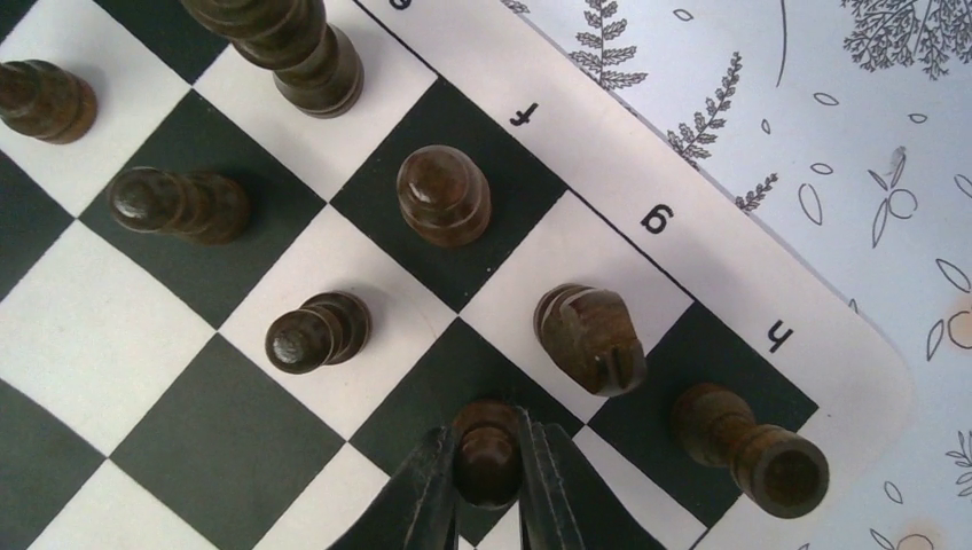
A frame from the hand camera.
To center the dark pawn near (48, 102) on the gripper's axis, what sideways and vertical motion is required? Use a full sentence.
It's 8.9 centimeters left and 6.2 centimeters up in the gripper's frame.

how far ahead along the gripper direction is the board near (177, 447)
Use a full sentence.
The approach-axis offset between the TCP and the board is 0.7 centimeters.

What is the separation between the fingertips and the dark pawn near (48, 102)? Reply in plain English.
Straight-line range from the fingertips to the dark pawn near (48, 102): 11.1 centimeters.

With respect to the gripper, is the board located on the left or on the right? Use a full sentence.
Horizontally, the board is offset from the gripper to the left.

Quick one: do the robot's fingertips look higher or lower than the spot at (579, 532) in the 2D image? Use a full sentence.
The robot's fingertips are higher in the 2D image.

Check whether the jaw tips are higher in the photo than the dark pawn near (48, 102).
No.

